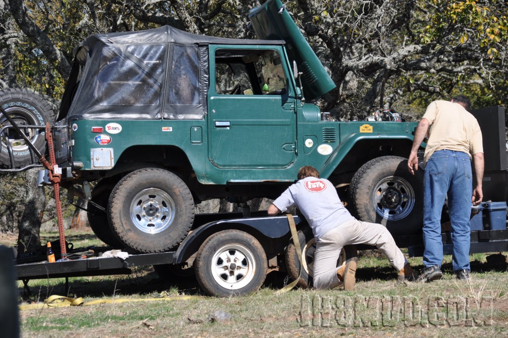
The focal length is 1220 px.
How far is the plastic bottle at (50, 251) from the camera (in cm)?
1279.7
